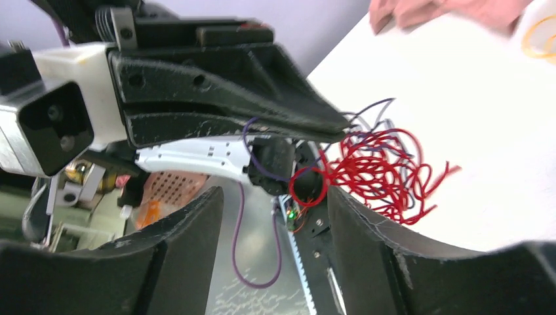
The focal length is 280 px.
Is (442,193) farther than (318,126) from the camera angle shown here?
Yes

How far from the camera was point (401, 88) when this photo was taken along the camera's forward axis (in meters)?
0.476

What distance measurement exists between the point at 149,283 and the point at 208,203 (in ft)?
0.173

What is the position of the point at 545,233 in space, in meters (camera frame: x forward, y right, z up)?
(0.283, 0.270, -0.076)

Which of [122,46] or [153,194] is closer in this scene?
[122,46]

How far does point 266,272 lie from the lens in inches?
21.70

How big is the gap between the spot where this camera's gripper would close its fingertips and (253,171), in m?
0.292

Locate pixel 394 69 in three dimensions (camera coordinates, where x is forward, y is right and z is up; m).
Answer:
(0.502, 0.210, 0.158)

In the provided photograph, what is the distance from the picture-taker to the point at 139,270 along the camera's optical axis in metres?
0.061

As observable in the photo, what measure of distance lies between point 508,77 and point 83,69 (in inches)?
17.92

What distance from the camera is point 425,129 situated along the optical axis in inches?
16.45

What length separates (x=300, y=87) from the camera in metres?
0.171

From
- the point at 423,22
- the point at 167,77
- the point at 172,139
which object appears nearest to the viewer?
the point at 167,77

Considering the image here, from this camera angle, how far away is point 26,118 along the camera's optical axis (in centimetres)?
12.4

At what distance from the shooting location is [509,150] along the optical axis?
13.00 inches

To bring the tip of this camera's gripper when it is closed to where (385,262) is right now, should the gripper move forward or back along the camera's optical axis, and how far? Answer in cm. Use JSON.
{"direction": "back", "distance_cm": 7.8}

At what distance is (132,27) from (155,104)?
4.0cm

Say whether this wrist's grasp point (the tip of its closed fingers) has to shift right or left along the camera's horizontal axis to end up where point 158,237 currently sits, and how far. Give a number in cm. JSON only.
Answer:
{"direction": "left", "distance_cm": 3.2}

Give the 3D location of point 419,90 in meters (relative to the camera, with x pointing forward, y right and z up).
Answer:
(0.450, 0.229, 0.109)

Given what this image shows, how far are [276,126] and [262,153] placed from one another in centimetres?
29.3

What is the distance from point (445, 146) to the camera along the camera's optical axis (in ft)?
1.272

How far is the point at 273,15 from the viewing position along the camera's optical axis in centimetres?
62.7

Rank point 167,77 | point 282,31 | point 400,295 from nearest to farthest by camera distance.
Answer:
point 400,295, point 167,77, point 282,31

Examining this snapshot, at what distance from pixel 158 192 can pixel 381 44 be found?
0.655 metres

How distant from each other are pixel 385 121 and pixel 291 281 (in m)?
0.321

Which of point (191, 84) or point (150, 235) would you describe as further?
point (191, 84)

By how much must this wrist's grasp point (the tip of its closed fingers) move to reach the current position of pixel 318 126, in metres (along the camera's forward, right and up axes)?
(0.004, 0.024, 0.034)
